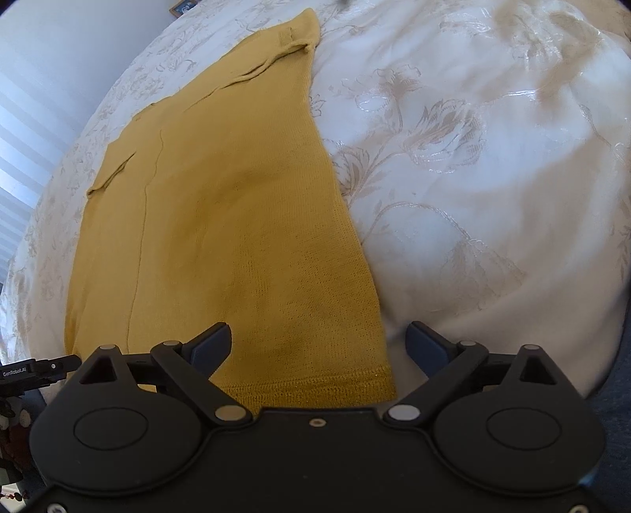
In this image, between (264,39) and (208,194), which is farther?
(264,39)

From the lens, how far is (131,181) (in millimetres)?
313

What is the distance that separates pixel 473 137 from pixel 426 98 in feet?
0.171

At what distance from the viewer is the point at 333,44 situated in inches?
10.08

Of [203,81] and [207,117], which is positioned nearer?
[207,117]

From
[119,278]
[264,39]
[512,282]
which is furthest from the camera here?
[264,39]

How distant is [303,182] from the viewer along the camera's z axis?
0.631ft

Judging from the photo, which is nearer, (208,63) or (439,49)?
(439,49)

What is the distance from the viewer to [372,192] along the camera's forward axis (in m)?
0.166

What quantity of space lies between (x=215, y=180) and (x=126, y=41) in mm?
1716

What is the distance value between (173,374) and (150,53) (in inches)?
38.79

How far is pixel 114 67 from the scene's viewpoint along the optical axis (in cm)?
106.4

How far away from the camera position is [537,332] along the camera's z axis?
0.101m

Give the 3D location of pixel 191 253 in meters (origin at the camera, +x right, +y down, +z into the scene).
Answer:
(-0.099, -0.003, 0.215)

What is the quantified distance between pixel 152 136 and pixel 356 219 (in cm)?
33.3

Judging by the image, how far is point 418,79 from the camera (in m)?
0.187

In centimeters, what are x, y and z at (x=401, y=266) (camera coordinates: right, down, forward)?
(4.1, 0.5, 14.5)

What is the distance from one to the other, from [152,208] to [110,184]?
179 mm

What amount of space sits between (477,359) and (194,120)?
1.123ft

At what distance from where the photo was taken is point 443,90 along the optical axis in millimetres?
172

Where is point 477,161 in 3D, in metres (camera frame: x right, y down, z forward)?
(0.089, -0.054, 0.144)

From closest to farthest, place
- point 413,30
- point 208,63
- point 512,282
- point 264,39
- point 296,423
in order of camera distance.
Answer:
1. point 296,423
2. point 512,282
3. point 413,30
4. point 264,39
5. point 208,63

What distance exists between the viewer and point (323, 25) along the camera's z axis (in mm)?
291
